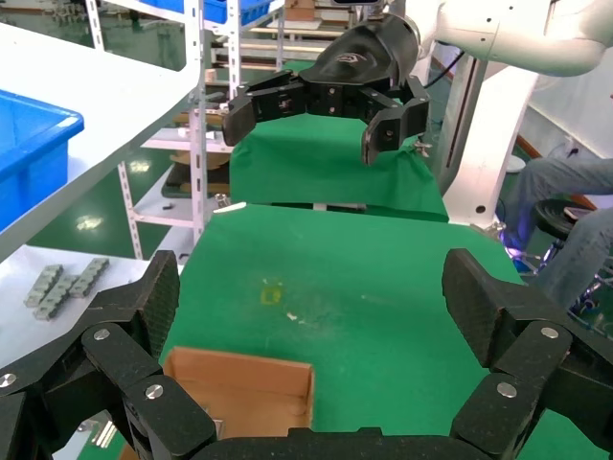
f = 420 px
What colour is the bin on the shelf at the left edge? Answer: The bin is blue.
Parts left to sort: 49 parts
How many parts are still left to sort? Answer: 49 parts
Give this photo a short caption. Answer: Robot grippers over a work table
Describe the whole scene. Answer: A black gripper frames the bottom of the view, looking over a covered work surface with an open cardboard box near the front. Another black gripper on a white robot arm hangs above the far side. Shelves stand to the left, and a seated person's legs are partly visible at the right.
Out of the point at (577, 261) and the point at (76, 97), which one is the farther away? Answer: The point at (577, 261)
